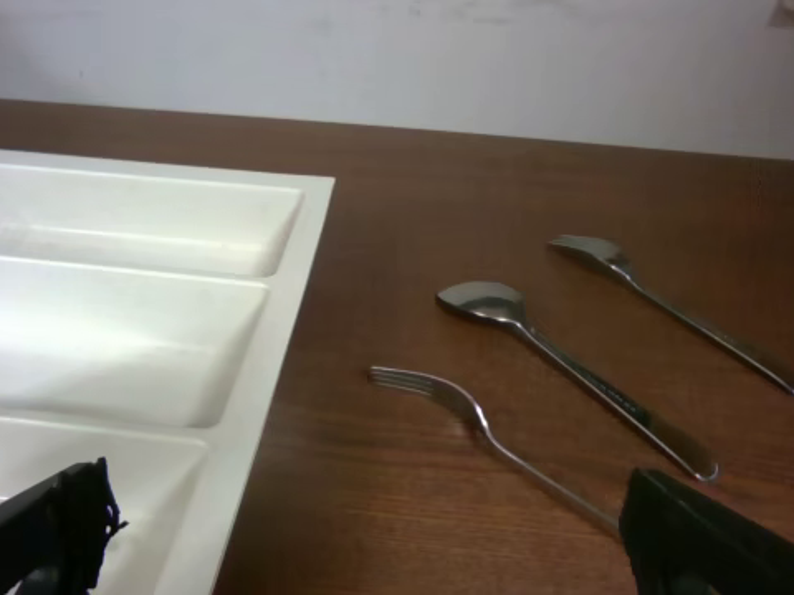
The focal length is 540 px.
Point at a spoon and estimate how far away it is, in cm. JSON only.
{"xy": [483, 299], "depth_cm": 35.4}
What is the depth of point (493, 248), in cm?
41.9
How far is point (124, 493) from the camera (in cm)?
23.5
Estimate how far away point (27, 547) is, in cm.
7.2
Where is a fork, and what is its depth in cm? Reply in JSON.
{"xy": [596, 250], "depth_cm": 40.3}
